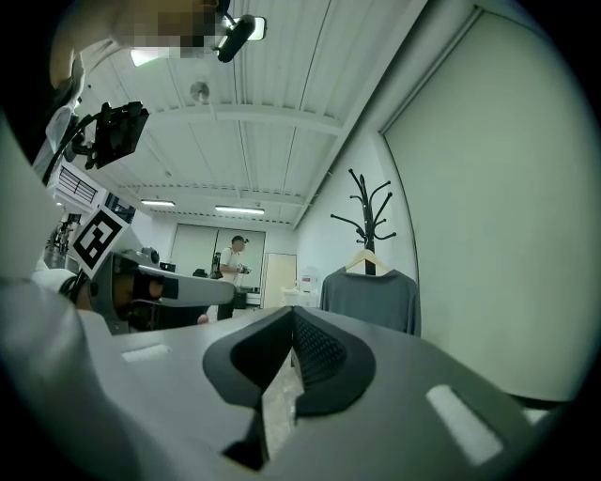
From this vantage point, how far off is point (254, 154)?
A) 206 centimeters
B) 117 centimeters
A)
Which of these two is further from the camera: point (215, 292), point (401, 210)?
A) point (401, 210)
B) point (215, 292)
A)
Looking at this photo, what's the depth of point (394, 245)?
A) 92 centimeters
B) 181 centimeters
A)
